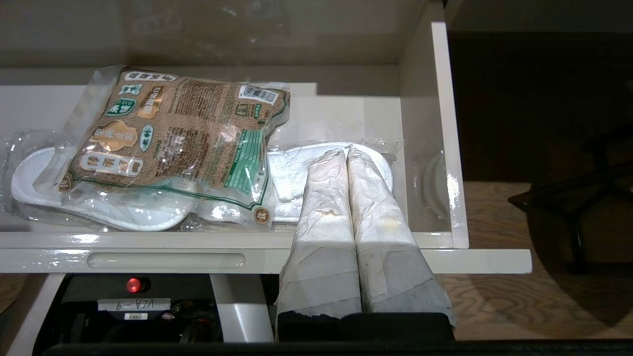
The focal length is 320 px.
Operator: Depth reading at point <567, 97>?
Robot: 93.6 cm
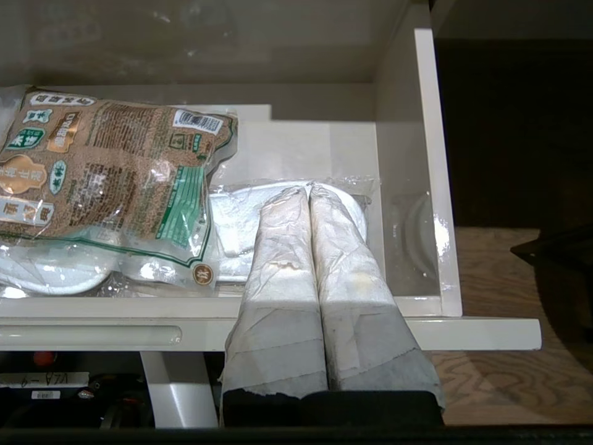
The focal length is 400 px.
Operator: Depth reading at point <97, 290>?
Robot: 40.0 cm
